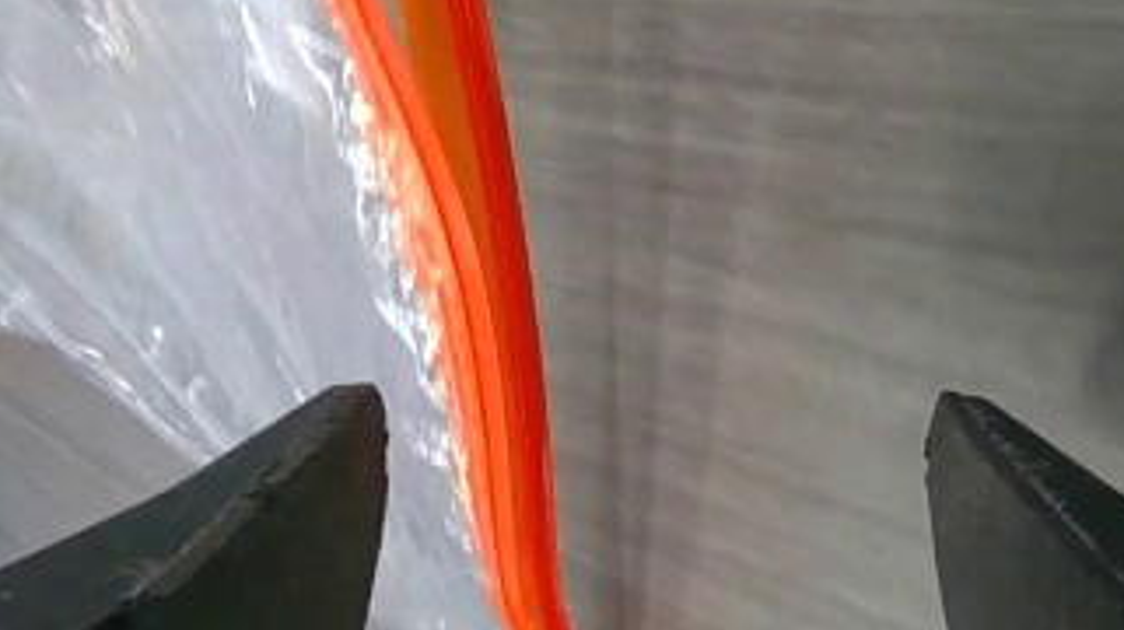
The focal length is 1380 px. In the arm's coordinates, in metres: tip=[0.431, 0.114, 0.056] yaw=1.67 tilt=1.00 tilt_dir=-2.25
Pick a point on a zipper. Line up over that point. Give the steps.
Zipper: pixel (439, 96)
Spot straight below the gripper: (885, 359)
Gap right in the image ≈ -0.035 m
Gap up in the image ≈ 0.034 m
Image right, in the arm's axes = (cos(yaw), sin(yaw)) = (cos(1.67), sin(1.67)) = (-0.099, 0.995)
Image up, in the arm's axes = (-sin(yaw), cos(yaw)) = (-0.995, -0.099)
Move = gap right · image right + gap up · image up = -0.035 · (-0.099, 0.995) + 0.034 · (-0.995, -0.099) = (-0.030, -0.038) m
Target = tip + move = (0.431, 0.114) + (-0.030, -0.038) = (0.401, 0.076) m
Distance to move = √((-0.030)² + (-0.038)²) = 0.048 m
Lined up before moving (within 0.02 m)? 0.048 ≥ 0.02, so no
